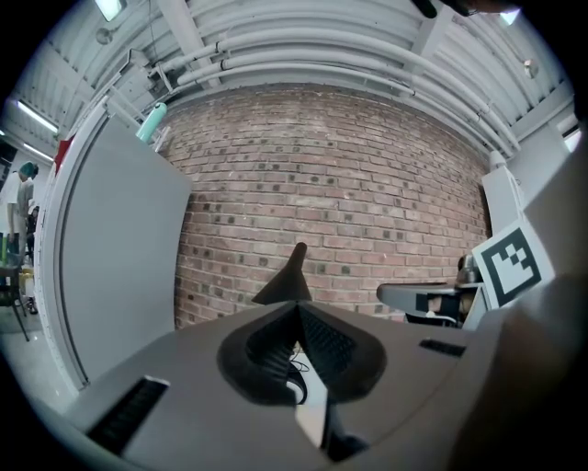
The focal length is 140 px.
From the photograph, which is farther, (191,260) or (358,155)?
(358,155)

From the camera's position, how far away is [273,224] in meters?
0.616

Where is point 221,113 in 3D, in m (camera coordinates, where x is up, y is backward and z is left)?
(0.896, -0.758, 0.533)

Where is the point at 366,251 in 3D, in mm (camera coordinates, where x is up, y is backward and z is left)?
(-75, -581, -324)

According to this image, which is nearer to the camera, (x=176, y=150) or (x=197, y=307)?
(x=197, y=307)

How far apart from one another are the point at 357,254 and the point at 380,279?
16.3 centimetres

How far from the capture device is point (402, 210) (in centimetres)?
60.2

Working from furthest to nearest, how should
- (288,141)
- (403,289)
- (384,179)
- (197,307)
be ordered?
1. (288,141)
2. (384,179)
3. (197,307)
4. (403,289)

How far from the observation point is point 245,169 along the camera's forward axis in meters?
0.666

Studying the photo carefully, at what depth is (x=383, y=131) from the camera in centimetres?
68.5

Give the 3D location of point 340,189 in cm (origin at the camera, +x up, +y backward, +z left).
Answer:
(21.6, -62.9, -22.1)

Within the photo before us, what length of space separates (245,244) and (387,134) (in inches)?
42.28

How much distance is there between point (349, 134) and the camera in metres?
0.681

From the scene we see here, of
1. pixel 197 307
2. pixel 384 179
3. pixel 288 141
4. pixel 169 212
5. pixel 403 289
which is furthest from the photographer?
pixel 288 141

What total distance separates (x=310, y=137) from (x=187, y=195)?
2.372 ft

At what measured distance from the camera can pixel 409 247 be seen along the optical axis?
0.572 metres

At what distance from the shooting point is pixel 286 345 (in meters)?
0.086

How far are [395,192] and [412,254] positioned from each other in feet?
1.076

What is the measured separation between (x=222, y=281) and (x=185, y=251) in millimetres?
274

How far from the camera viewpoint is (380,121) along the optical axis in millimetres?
700

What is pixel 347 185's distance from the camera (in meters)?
0.631

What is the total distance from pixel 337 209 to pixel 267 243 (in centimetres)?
35.2

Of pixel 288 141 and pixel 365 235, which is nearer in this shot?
pixel 365 235
